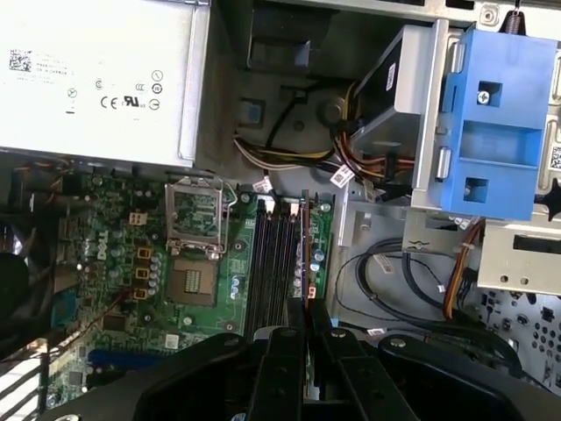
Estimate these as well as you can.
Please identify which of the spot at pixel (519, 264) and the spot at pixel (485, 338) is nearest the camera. The spot at pixel (519, 264).
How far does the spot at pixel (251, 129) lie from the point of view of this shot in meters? 0.311 m.
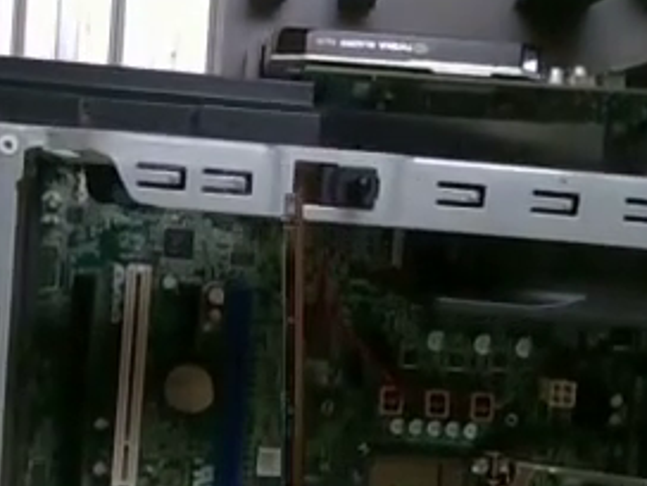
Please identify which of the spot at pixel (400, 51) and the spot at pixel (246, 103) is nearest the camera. The spot at pixel (246, 103).
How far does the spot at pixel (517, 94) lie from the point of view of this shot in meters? 0.330 m.
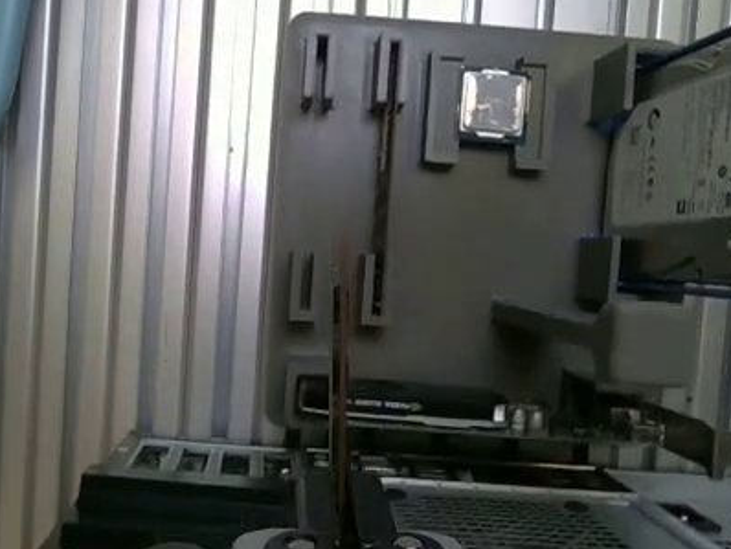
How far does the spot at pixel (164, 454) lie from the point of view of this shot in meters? 0.349 m.
